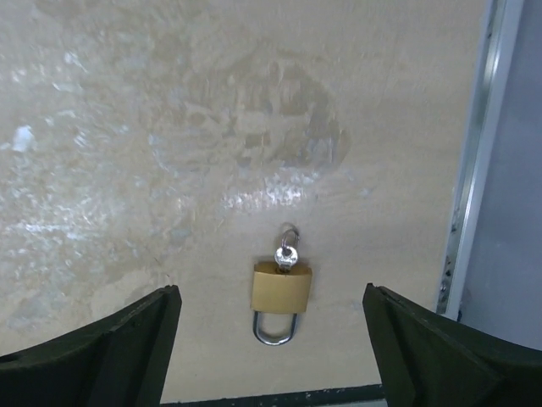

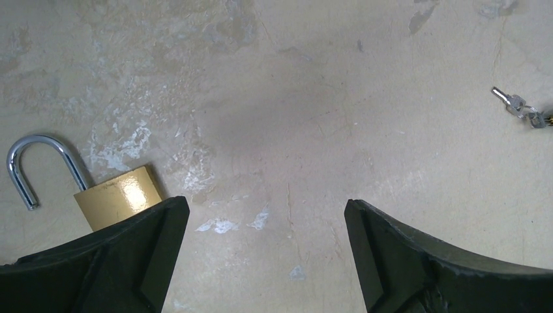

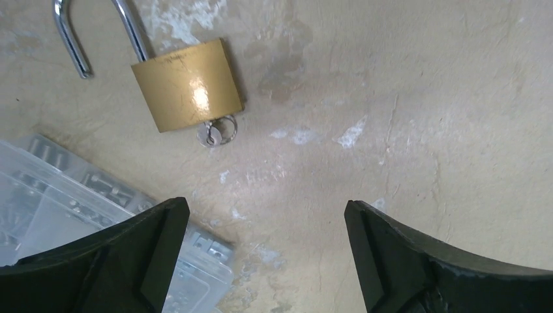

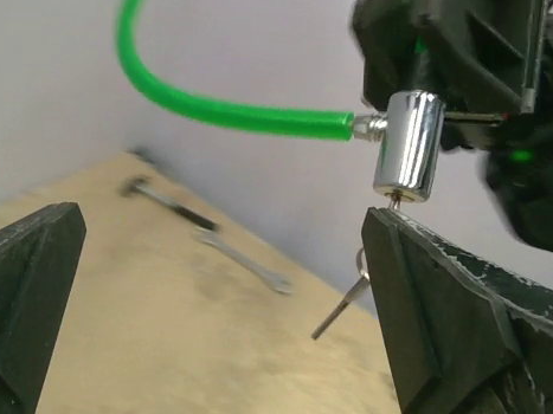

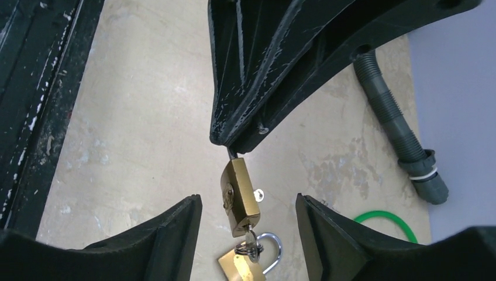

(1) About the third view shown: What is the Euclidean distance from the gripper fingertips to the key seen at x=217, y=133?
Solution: 87 millimetres
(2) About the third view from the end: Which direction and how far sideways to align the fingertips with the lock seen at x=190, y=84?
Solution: left by 54 millimetres
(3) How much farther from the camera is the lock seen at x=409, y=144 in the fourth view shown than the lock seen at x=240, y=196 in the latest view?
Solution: 73 millimetres
